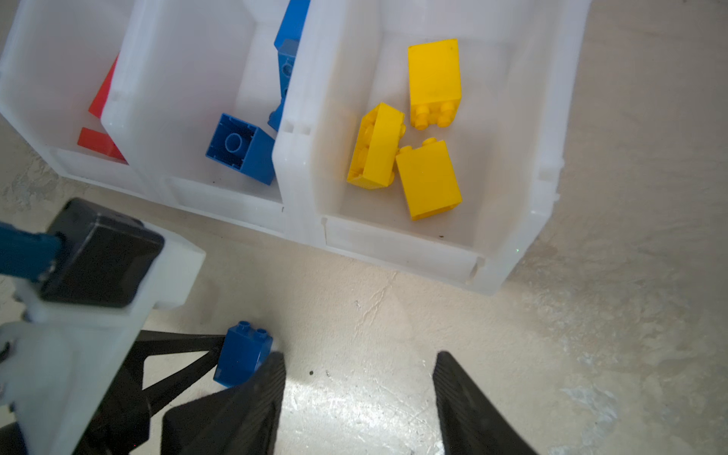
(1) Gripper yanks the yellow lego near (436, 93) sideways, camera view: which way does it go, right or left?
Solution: left
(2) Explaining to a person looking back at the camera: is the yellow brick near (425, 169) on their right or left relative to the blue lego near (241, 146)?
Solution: left
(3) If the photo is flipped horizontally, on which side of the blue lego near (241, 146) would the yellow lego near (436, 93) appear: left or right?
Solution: left
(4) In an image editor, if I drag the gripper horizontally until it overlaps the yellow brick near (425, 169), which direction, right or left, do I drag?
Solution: right
